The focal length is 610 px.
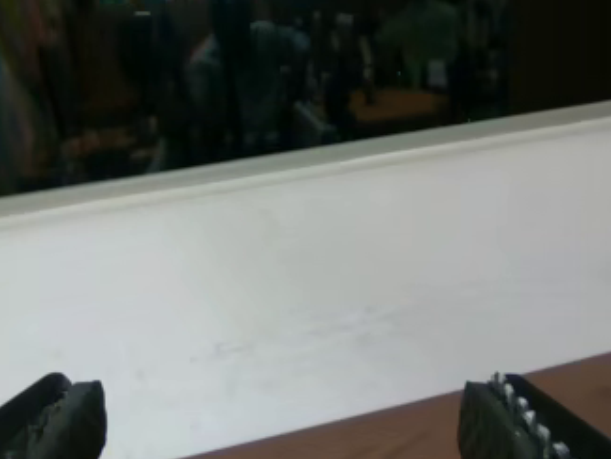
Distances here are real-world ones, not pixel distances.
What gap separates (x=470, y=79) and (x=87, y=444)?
79.7 centimetres

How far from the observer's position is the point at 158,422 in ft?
2.65

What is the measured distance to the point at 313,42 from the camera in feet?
2.46

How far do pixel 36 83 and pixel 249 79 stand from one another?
0.25 metres

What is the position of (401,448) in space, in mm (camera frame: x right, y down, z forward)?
(124, 284, 816)

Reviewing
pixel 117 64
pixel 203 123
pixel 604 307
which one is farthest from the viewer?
pixel 604 307

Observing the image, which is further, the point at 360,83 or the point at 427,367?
the point at 427,367

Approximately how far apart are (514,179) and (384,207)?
18.7cm

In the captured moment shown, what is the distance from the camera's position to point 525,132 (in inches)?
32.17

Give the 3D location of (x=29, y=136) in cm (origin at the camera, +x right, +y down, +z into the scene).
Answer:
(-32.5, -10.9, 70.1)

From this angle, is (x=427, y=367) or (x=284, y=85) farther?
(x=427, y=367)

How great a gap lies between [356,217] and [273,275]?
0.13m

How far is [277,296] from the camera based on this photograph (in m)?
0.80

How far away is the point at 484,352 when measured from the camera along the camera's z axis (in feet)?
2.97

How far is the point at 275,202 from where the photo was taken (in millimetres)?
759

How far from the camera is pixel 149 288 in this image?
2.466 ft

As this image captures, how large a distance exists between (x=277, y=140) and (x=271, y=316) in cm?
22.9

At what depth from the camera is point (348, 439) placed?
33.18 inches

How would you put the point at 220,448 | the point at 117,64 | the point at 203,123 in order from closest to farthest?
the point at 117,64
the point at 203,123
the point at 220,448

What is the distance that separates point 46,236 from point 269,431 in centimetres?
39.9

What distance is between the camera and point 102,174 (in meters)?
0.74

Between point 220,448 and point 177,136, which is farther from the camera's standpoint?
point 220,448

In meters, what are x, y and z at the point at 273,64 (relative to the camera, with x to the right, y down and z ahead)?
(-0.040, -0.204, 0.746)
